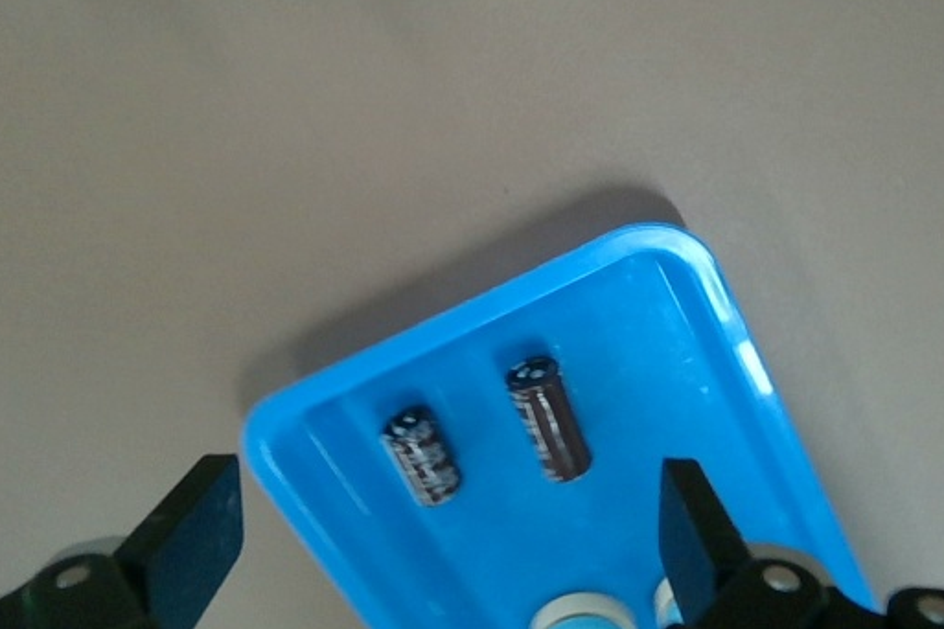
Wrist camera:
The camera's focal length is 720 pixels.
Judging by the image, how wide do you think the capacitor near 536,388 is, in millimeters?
Roughly 24 millimeters.
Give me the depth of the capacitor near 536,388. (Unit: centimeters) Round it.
Estimated at 36 centimeters.
